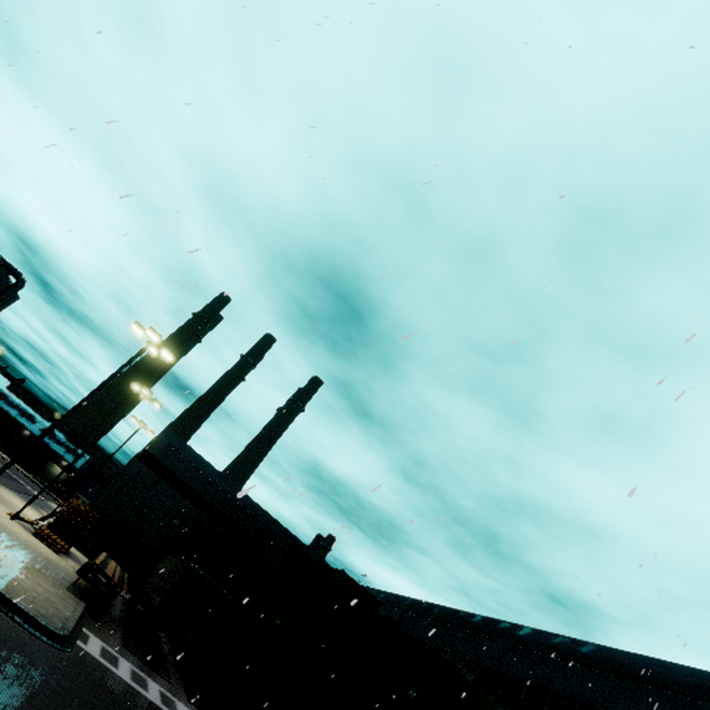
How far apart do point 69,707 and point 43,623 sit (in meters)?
3.97

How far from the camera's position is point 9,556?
63.5 feet

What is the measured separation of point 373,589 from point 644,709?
25.0 meters

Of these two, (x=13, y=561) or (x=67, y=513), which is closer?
(x=13, y=561)

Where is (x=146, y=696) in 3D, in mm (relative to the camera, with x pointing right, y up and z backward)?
(-7198, -11833, -16873)

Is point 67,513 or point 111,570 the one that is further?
point 67,513

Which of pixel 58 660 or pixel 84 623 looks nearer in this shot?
pixel 58 660

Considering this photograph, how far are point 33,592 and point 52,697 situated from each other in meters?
6.95

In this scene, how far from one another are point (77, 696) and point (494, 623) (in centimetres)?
2135

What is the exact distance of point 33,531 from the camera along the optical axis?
96.9 ft

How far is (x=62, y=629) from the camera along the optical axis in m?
15.4

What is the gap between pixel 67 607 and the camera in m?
18.5

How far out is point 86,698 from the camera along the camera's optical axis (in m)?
12.7

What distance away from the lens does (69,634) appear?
16.5 m

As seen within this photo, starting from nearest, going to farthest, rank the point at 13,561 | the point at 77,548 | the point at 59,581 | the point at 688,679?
1. the point at 688,679
2. the point at 13,561
3. the point at 59,581
4. the point at 77,548

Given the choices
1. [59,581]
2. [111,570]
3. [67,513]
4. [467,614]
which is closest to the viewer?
[59,581]

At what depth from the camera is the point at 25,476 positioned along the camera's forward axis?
255ft

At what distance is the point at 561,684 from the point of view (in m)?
21.0

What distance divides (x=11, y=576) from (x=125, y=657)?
20.0ft

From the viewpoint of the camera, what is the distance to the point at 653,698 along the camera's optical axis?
17.7 meters

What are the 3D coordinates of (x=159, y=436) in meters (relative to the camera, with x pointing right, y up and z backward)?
(-16.89, -7.07, -41.72)

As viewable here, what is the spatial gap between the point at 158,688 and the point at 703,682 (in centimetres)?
2013

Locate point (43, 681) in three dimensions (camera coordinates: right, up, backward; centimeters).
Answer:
(-747, -785, -1175)
